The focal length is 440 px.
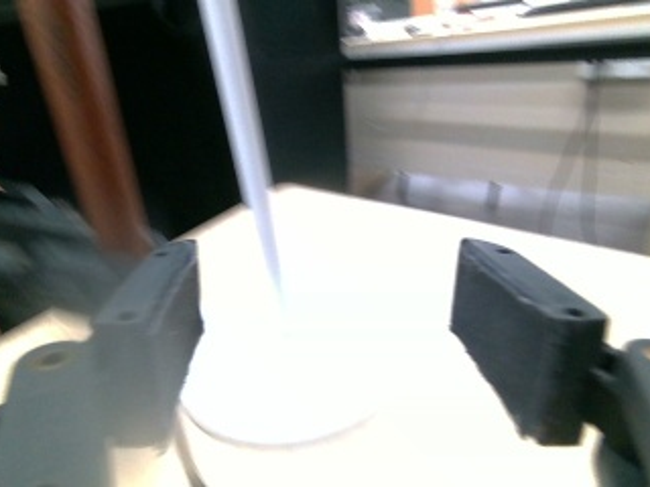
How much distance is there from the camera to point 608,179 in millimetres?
1391

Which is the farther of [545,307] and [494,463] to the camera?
[494,463]

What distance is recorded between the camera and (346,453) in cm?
30.1

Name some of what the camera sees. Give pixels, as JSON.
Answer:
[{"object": "brown handle", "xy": [86, 130]}]

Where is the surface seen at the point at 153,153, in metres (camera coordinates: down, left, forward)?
(-0.230, 0.436, 1.088)

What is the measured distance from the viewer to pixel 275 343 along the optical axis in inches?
15.31

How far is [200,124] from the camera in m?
1.135

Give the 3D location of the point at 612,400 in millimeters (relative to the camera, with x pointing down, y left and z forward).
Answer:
(24, -43, 69)

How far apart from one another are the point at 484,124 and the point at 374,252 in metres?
1.248

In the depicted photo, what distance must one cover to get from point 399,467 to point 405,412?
0.043 meters

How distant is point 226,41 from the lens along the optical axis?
27.2 centimetres

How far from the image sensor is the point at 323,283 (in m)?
0.461

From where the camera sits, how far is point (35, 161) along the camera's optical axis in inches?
35.87

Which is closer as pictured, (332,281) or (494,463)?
(494,463)

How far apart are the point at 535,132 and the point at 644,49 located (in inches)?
23.01

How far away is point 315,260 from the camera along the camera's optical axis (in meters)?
0.522

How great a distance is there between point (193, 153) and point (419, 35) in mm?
1010

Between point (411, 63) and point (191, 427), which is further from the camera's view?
point (411, 63)
